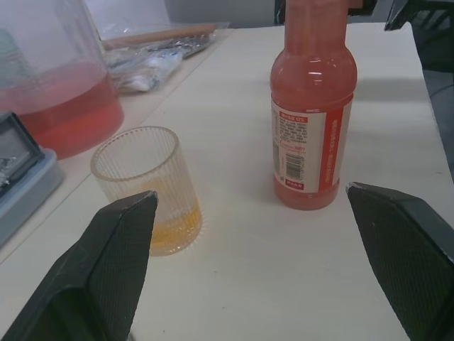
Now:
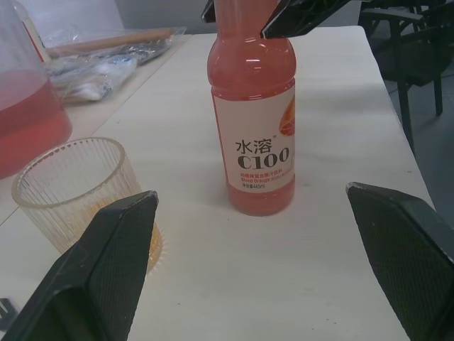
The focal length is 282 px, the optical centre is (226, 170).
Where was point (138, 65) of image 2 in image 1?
[183, 59]
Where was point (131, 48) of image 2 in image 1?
[178, 42]
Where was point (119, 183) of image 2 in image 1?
[174, 166]
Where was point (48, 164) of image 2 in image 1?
[115, 146]
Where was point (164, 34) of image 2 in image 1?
[209, 29]
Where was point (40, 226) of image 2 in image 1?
[109, 196]
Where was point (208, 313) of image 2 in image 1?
[241, 282]
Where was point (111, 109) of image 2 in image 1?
[158, 100]
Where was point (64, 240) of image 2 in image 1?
hidden
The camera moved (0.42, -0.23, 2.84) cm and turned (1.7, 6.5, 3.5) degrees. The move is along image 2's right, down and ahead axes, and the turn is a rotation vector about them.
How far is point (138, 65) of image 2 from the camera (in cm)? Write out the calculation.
Same point in image 1: (183, 59)
Lens distortion: small
Corrected for the turn = (183, 59) rotated by (-1.7, -6.5, -3.5) degrees = (144, 70)
Parallax in x = 144 - 138 = 6 px, too small to triangulate
Depth by eye: about 56.1 cm
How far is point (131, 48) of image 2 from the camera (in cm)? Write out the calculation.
Same point in image 1: (178, 42)
Lens distortion: small
Corrected for the turn = (178, 42) rotated by (-1.7, -6.5, -3.5) degrees = (137, 53)
Parallax in x = 137 - 131 = 6 px, too small to triangulate
Depth by eye: about 56.1 cm
